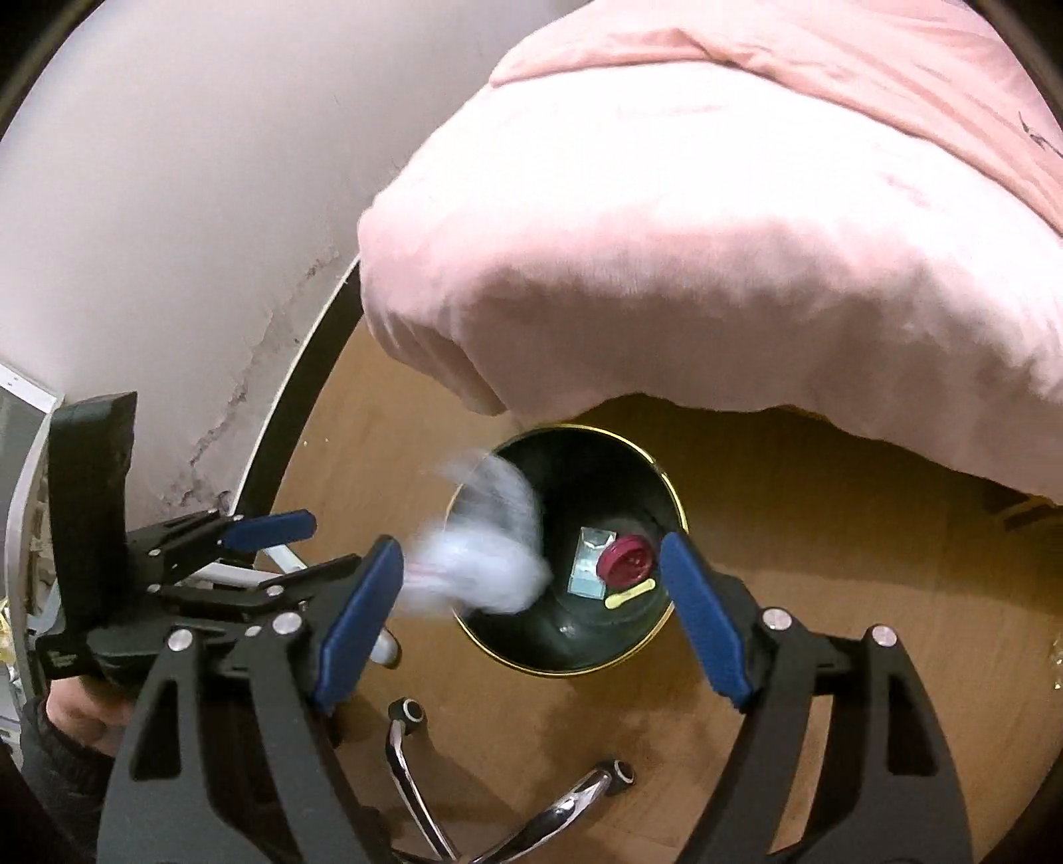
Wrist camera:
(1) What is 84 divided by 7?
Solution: 84 divided by 7 is 12.
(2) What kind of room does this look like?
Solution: A bedroom with a wood-look floor.
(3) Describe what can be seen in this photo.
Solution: A round dark bin with a gold-coloured rim stands on a brown floor beside a bed with pink covers, and a few small items lie inside it. A blurry whitish object is at the bin's left side, and black gripper parts with blue pads reach in from the left and the bottom. Shiny chair legs and a pale wall with a damaged lower part are also in view.
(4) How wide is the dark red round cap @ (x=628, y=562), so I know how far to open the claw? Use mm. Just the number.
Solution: 76
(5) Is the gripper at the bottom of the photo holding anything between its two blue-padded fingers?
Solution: No, its two fingers are open and nothing appears to be gripped between them.
